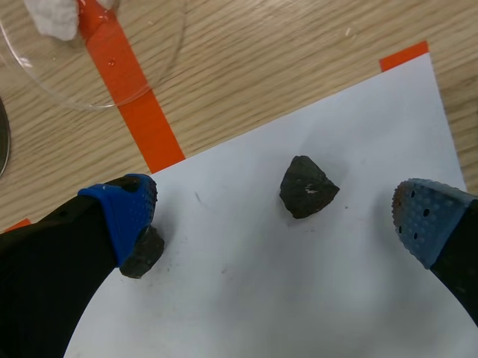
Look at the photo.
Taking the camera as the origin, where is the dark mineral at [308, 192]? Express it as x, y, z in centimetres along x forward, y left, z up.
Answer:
(12.4, -2.8, -0.3)
